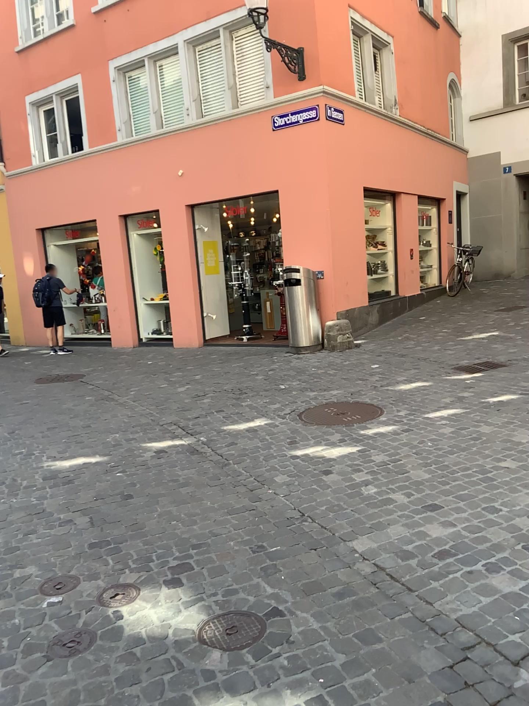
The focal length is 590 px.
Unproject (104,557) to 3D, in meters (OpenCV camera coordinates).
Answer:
(-0.77, 0.99, 2.84)

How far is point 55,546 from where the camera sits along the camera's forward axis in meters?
3.00

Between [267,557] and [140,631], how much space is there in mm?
727

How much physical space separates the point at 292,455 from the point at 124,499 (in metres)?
1.24

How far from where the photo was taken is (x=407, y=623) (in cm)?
217

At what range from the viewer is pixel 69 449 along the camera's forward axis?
4.78m

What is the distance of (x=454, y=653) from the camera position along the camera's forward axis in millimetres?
1986

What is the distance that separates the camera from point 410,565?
101 inches

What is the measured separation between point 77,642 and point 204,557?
74 cm

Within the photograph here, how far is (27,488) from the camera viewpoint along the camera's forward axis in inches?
154

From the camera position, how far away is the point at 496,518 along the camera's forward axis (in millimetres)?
2885

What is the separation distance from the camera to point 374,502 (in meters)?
3.27

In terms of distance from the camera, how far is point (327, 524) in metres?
3.06

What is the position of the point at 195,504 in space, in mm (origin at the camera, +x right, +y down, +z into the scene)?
(-410, 900, 3449)

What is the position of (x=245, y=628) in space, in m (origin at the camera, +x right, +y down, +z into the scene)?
(-0.08, 1.04, 2.20)

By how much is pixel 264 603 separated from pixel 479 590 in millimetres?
853
